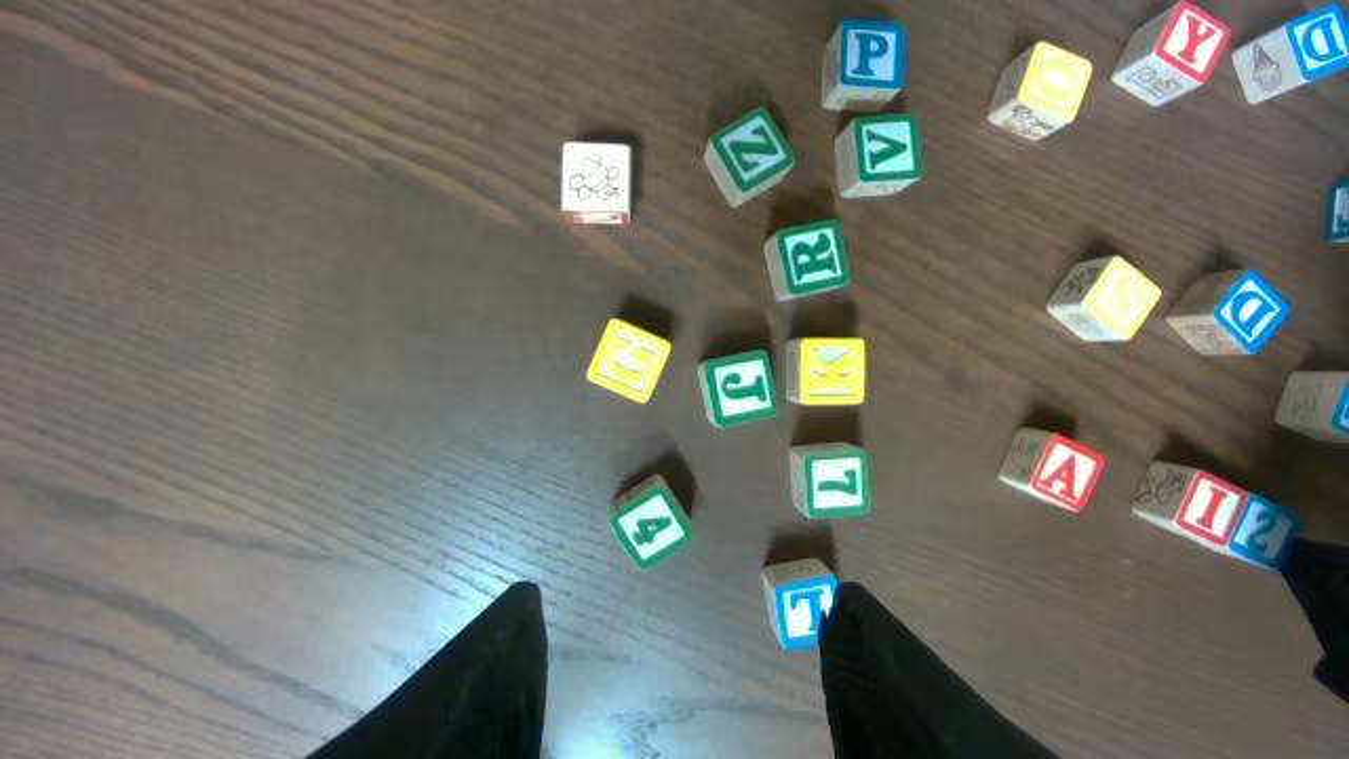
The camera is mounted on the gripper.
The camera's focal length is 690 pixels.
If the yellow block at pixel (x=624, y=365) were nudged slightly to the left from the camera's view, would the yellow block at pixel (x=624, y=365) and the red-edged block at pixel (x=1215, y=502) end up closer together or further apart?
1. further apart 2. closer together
1.
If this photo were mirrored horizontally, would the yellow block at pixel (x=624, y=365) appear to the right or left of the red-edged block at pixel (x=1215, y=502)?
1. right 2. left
1.
